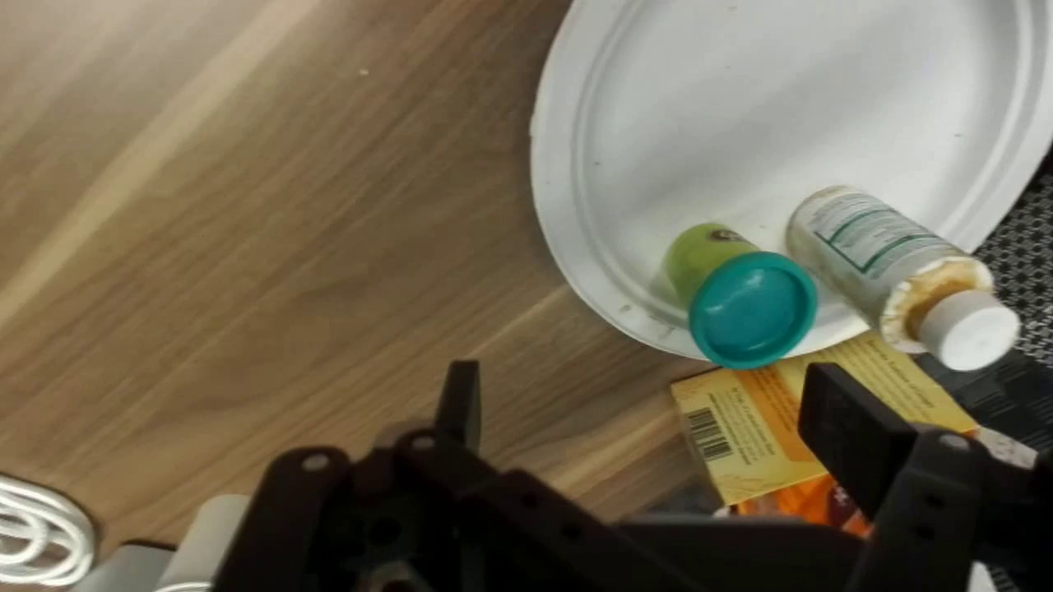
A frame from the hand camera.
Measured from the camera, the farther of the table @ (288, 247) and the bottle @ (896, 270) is the table.
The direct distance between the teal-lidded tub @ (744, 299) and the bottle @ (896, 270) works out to 5.2 cm.
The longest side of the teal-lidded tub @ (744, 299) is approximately 6.8 cm.
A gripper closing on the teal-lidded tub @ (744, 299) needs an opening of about 4.7 cm.
